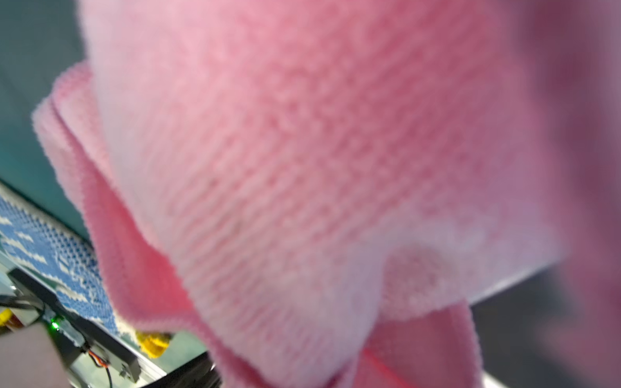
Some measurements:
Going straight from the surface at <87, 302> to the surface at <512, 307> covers 293 millimeters.
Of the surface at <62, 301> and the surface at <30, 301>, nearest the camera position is the surface at <62, 301>.
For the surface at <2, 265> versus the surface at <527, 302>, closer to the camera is the surface at <527, 302>.
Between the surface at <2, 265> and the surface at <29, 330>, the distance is 380 millimeters.
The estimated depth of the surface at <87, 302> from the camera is 216 millimeters.
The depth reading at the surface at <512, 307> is 80 millimeters.
